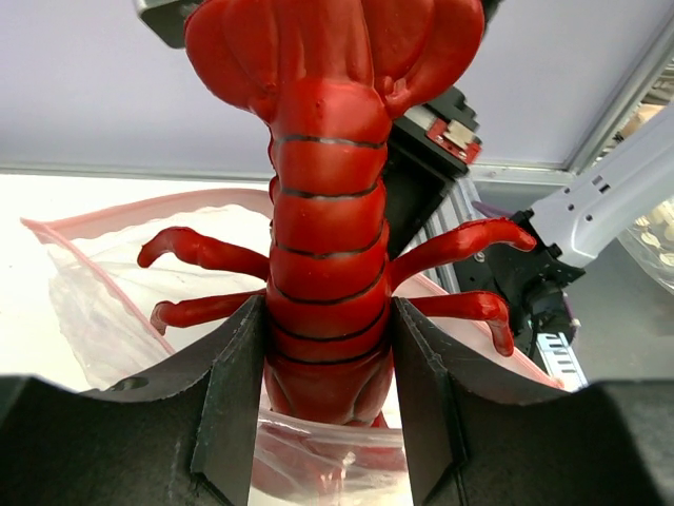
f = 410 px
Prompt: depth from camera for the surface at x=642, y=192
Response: 328 millimeters

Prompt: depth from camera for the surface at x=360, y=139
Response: 103 millimeters

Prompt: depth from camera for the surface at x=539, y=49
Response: 573 millimeters

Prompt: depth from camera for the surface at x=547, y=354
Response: 482 millimeters

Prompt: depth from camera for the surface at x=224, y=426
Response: 86 millimeters

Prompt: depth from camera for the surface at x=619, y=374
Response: 479 millimeters

